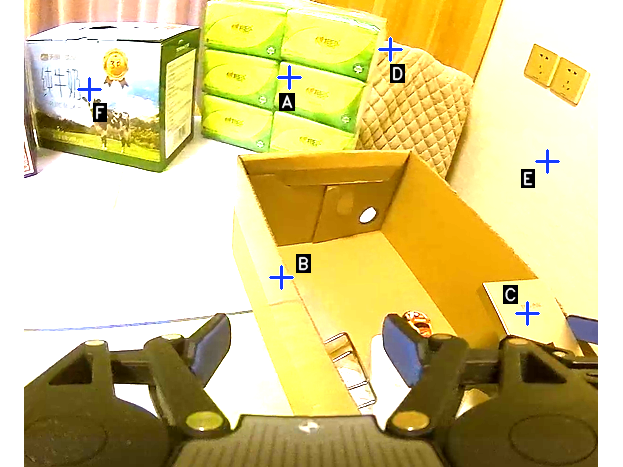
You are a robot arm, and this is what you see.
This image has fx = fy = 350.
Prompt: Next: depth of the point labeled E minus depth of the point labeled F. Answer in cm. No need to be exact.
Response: About 26 centimetres

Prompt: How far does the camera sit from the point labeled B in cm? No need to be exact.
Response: About 23 centimetres

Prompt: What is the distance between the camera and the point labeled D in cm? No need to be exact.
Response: About 63 centimetres

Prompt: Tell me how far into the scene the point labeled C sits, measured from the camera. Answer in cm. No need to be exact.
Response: About 21 centimetres

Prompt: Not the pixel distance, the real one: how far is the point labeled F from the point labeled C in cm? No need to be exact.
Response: About 57 centimetres

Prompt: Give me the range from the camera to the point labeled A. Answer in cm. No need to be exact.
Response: About 48 centimetres

